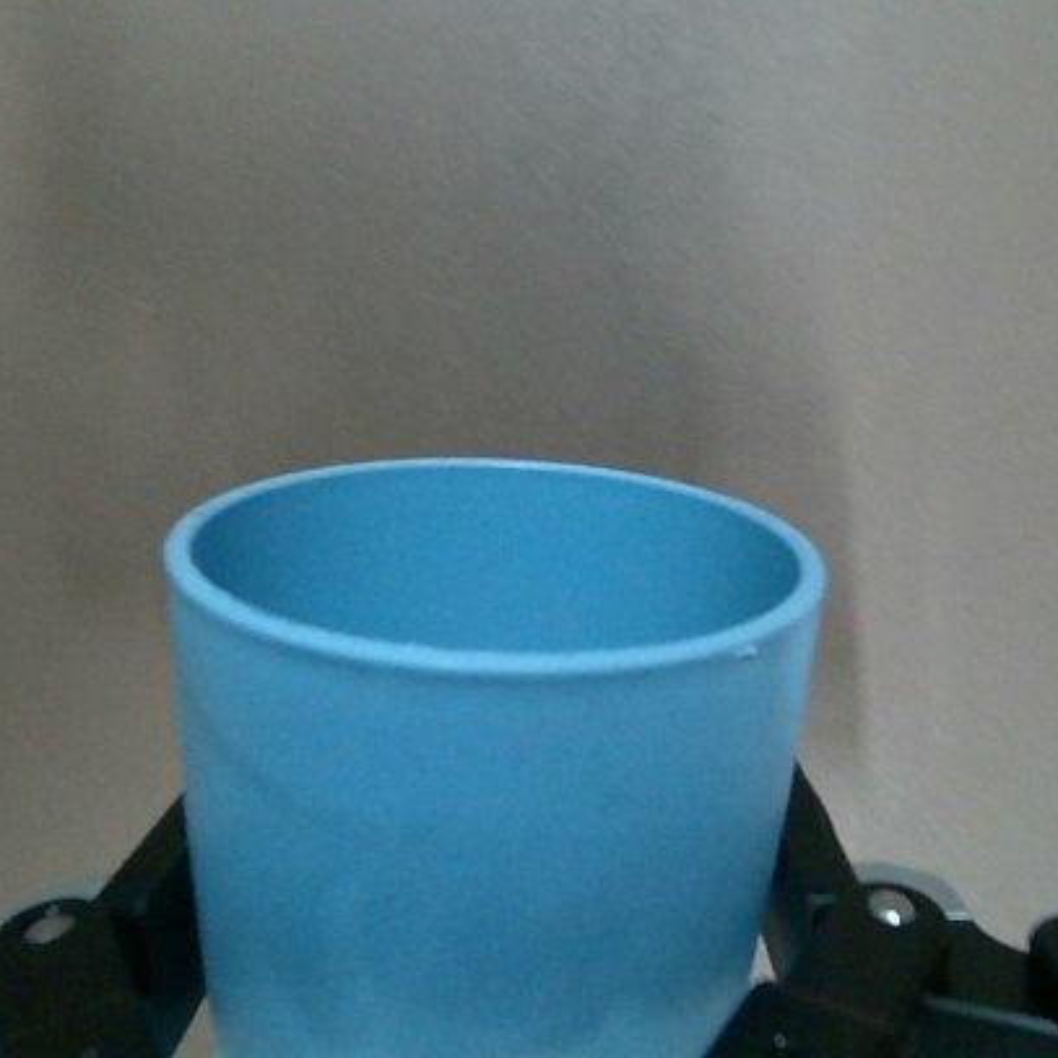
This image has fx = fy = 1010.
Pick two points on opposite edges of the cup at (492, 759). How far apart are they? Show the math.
Physical span ≈ 7.1 cm
Edges: (185, 759), (794, 759)
Span in the image = 794 - 185 = 609 px
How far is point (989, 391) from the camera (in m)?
0.185
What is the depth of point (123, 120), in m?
0.194
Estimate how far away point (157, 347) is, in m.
0.191
